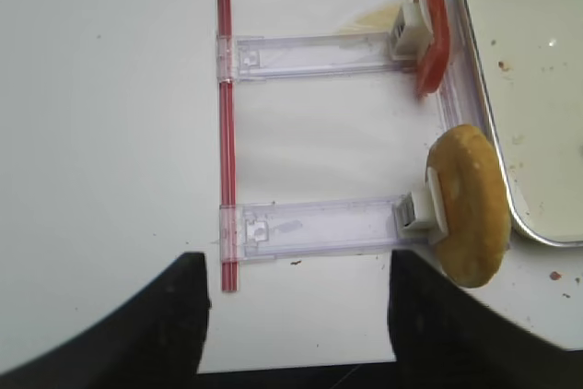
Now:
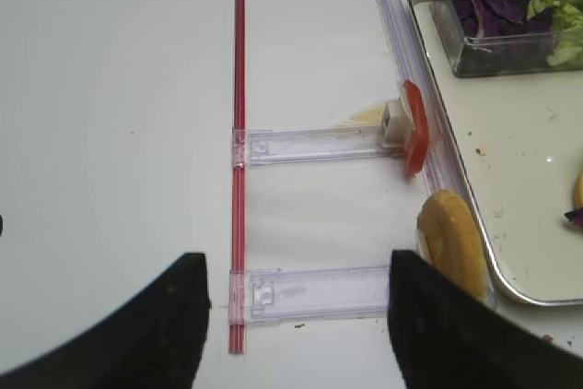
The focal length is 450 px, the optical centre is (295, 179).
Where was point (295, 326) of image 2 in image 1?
[291, 263]
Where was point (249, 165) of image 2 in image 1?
[237, 80]
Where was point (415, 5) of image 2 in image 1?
out of view
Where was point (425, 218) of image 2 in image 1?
[440, 154]
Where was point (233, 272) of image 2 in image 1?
[223, 206]
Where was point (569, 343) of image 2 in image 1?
[577, 280]
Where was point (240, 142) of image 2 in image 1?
[227, 51]
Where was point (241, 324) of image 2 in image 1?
[234, 262]
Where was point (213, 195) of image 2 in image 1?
[197, 117]
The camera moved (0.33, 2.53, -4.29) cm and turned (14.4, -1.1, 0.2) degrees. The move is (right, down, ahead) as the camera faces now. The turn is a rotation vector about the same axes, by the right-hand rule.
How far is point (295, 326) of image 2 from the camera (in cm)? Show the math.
In image 1: (291, 263)
Lens distortion: small
Corrected for the turn = (291, 263) rotated by (-14.4, 1.1, -0.2) degrees = (300, 389)
Parallax in y = 389 − 326 = 63 px
Pixels from centre = 389 − 179 = 210 px
Depth = (focal length × move down − pixels from centre × move ahead) ÷ parallax = (450 × 2.53 − 210 × (-4.29)) ÷ 63 = (1138.5 − (-900.9)) ÷ 63 = 2039.4 ÷ 63 = 32.4 cm
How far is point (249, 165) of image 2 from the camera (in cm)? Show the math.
In image 1: (237, 80)
Lens distortion: small
Corrected for the turn = (237, 80) rotated by (-14.4, 1.1, -0.2) degrees = (247, 195)
Parallax in y = 195 − 165 = 30 px
Pixels from centre = 195 − 179 = 16 px
Depth = (focal length × move down − pixels from centre × move ahead) ÷ parallax = (450 × 2.53 − 16 × (-4.29)) ÷ 30 = (1138.5 − (-68.64)) ÷ 30 = 1207.14 ÷ 30 = 40.2 cm
